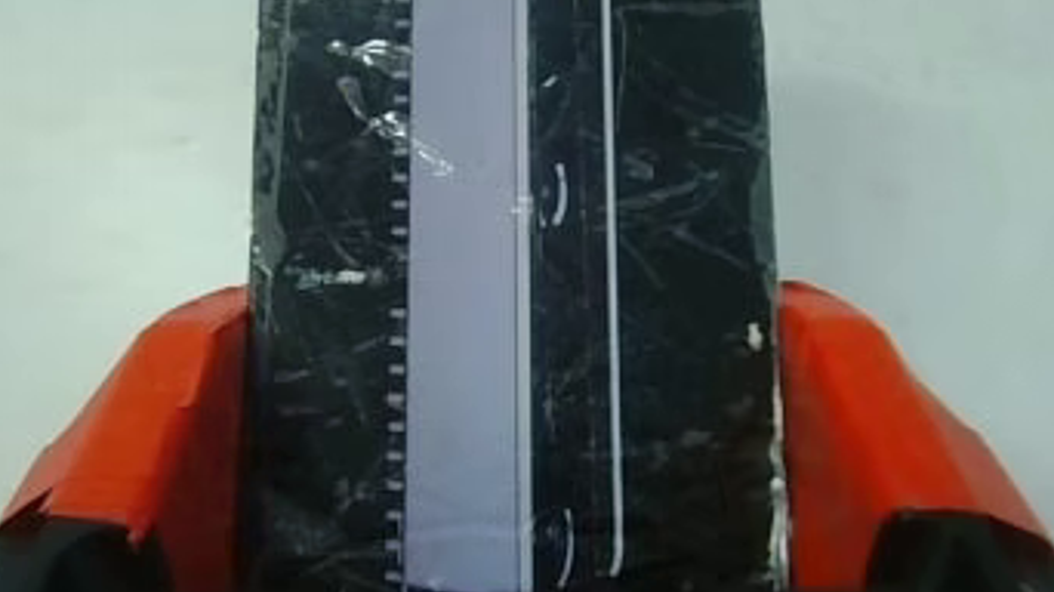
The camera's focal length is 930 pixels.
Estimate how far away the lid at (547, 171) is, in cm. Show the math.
Physical size ≈ 6.0 cm
Opposite edges: (257, 171), (765, 171)
Size in the image = 765 - 257 = 508 px
Depth = focal length · physical size / size in the image = 930 · 6.0 / 508 = 11.0 cm
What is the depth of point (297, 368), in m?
0.11
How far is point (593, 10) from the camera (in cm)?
11.2
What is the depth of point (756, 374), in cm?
10.4
